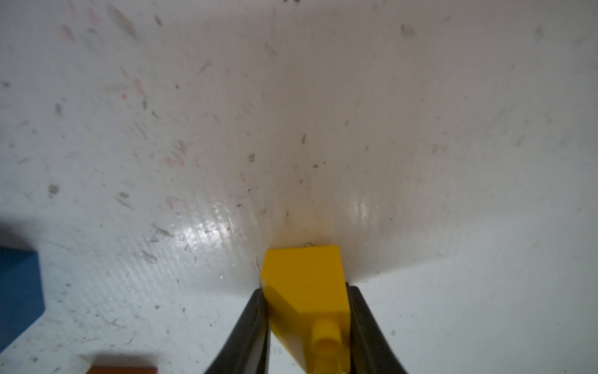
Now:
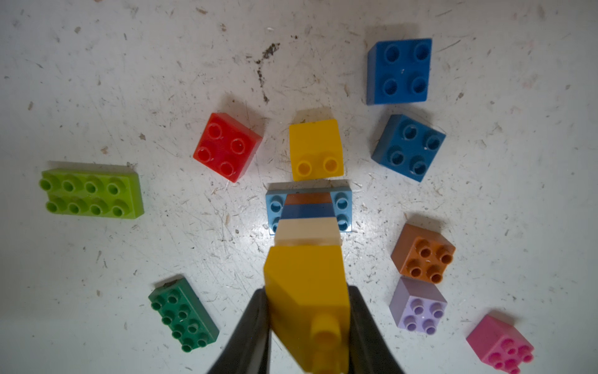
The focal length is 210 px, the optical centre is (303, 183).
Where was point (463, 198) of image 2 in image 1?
[176, 332]
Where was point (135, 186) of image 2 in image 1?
out of view
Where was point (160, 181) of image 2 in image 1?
out of view
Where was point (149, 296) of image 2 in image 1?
out of view
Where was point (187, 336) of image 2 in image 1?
out of view
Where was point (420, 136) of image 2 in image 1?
out of view
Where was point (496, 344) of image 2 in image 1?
out of view
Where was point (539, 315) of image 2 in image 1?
out of view
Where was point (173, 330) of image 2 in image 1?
out of view
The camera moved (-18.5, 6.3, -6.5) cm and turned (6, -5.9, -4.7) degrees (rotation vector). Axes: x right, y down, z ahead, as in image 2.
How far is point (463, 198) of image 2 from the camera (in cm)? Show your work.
Same point in image 1: (176, 332)
Lens distortion: small, but non-square pixels can throw off triangulation
Depth by eye ≈ 16.6 cm
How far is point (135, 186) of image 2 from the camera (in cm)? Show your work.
Same point in image 1: out of view, so can't triangulate
Depth by eye ≈ 15.9 cm
